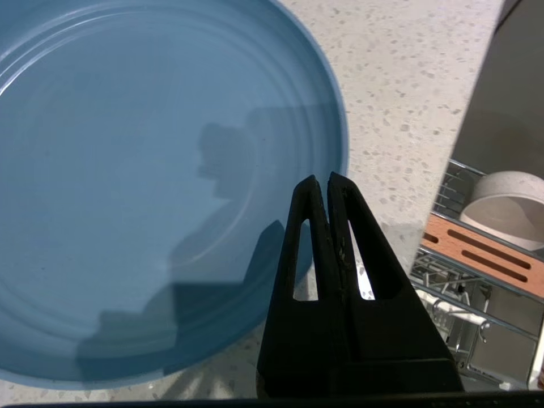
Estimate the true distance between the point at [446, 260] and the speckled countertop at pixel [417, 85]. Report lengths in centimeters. 28.5 cm
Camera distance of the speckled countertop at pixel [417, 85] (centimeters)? 20.0 cm
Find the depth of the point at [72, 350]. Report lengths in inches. 6.1 in
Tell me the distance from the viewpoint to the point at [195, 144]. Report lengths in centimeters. 18.6 cm
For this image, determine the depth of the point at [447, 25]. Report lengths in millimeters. 209 mm
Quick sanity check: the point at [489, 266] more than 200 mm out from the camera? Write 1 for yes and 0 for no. 1
